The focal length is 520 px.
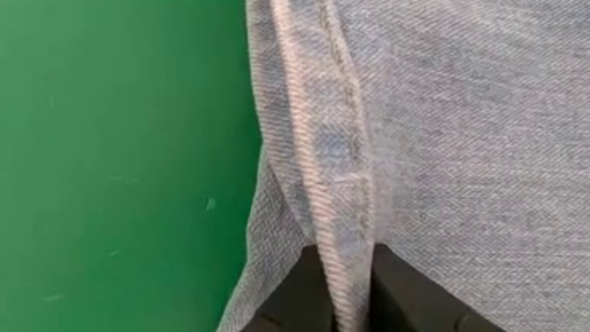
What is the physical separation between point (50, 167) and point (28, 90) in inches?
0.87

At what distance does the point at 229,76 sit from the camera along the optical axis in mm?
148

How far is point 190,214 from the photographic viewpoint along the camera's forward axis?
145 millimetres

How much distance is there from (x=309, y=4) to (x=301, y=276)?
0.088m

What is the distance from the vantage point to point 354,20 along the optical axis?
149 millimetres

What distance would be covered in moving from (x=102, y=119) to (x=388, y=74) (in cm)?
8.1

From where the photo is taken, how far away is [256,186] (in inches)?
5.73

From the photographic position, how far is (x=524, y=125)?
0.153m

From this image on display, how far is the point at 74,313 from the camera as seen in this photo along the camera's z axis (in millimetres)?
141

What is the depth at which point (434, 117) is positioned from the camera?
15.1 centimetres

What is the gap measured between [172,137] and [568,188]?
0.376ft

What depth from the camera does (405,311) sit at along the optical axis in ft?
0.244

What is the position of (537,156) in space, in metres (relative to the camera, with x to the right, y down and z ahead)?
(0.070, -0.003, 0.152)

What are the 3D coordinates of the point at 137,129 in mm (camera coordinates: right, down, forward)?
(-44, -10, 145)

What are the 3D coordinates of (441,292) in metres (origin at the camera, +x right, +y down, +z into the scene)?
(0.023, 0.020, 0.083)

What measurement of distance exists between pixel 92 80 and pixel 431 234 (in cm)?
10.4

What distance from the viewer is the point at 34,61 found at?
0.470 ft

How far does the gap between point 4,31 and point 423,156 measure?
12.1cm
